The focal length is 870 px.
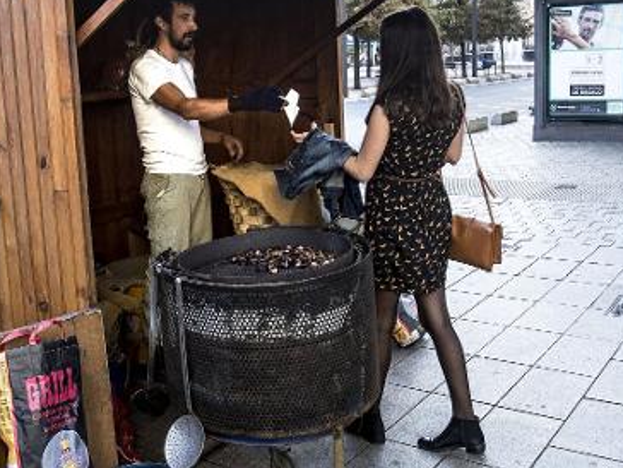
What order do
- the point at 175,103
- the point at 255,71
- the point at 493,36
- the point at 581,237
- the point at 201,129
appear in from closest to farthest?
the point at 175,103 < the point at 201,129 < the point at 255,71 < the point at 581,237 < the point at 493,36

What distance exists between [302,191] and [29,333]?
4.82ft

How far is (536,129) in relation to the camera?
15.5m

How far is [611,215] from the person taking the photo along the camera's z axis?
899 cm

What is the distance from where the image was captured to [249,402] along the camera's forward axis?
3.05 m

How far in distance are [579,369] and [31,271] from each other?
3.03 metres

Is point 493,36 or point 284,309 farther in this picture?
point 493,36

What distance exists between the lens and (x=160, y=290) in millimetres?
3291

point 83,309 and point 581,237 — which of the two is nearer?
point 83,309

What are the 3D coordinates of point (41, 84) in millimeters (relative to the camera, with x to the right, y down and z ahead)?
(-1026, -567, 3274)

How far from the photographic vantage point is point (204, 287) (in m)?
3.00

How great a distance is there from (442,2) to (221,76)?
37780 mm

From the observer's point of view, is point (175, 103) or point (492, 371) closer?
point (175, 103)

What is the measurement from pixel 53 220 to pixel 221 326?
861mm

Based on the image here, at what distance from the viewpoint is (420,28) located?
373 centimetres

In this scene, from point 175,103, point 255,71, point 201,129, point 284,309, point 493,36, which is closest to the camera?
point 284,309

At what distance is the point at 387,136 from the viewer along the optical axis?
3780mm

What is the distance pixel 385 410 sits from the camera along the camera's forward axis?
4.47 m

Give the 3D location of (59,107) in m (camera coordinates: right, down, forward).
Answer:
(-0.95, -0.48, 3.23)

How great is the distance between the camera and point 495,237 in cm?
407

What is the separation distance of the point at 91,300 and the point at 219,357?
0.65 m

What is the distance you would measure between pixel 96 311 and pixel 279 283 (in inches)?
30.0

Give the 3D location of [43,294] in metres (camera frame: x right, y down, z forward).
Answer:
(-1.08, 0.24, 3.50)
